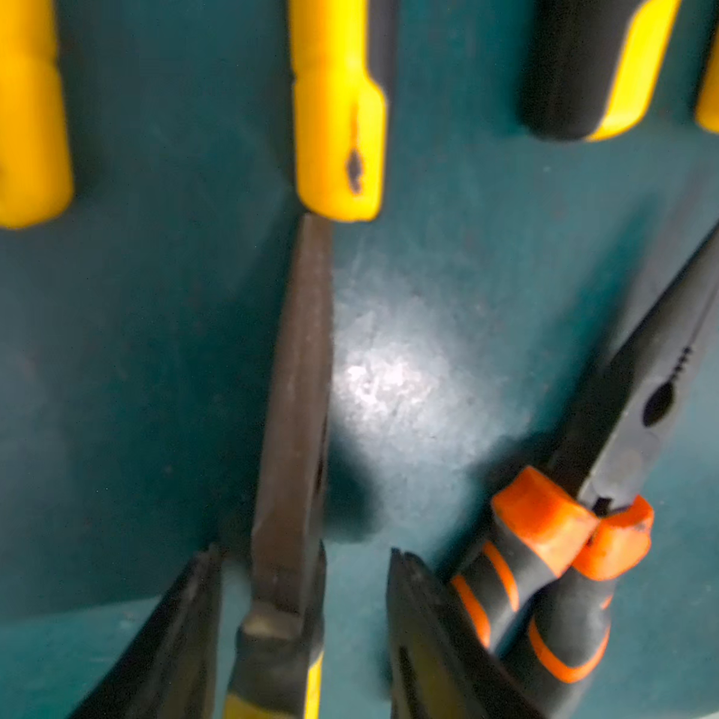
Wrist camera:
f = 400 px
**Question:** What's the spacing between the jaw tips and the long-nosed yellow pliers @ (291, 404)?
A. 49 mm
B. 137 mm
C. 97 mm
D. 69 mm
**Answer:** A. 49 mm

